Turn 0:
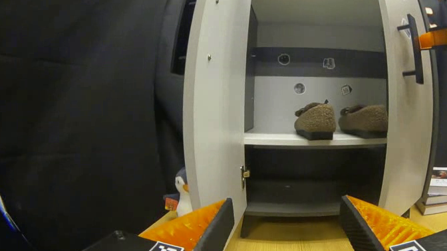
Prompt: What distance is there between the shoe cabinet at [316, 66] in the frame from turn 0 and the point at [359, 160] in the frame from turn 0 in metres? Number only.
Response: 0.43

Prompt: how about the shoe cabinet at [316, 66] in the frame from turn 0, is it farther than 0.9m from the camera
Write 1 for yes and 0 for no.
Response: 0

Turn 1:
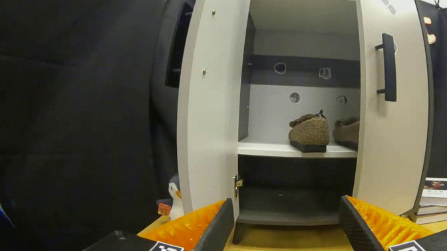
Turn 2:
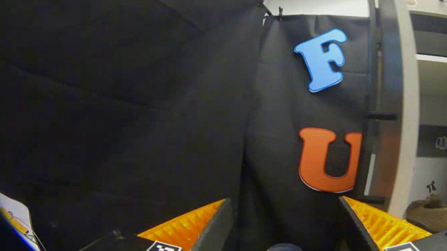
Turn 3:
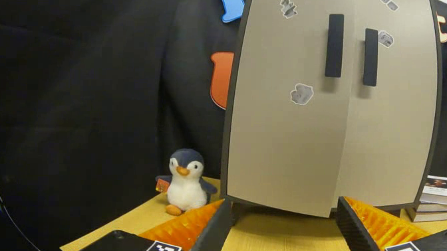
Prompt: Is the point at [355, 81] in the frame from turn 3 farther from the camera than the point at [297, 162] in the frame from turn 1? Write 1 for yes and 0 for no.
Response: 0

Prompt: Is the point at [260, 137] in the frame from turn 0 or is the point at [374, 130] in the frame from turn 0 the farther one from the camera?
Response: point at [260, 137] in the frame from turn 0

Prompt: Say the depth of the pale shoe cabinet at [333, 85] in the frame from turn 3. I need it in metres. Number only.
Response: 0.34

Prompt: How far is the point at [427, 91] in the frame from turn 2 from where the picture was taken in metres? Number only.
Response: 0.40

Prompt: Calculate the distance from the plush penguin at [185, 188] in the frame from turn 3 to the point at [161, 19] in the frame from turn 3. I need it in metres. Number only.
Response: 0.95

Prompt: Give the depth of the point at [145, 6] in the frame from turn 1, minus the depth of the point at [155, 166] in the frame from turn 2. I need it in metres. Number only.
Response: 0.24

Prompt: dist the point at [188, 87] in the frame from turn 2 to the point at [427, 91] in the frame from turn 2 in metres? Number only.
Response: 0.81

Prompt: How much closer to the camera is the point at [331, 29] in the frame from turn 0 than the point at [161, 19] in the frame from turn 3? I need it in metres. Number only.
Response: 0.38

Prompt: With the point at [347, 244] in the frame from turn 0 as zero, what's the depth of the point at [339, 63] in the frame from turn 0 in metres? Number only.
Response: 0.22

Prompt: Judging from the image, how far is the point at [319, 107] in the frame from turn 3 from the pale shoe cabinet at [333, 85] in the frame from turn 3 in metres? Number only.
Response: 0.05

